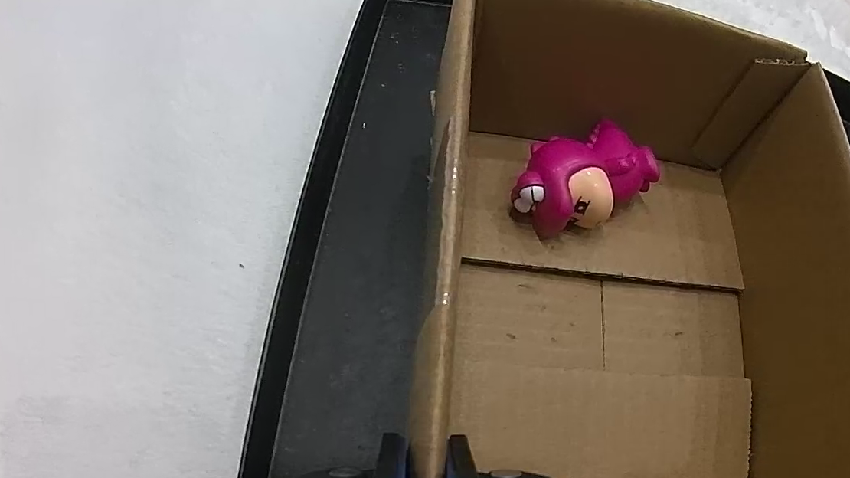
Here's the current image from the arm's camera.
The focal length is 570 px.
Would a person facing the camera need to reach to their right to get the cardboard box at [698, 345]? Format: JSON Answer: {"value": "no"}
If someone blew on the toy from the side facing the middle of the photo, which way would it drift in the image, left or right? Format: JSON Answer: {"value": "right"}
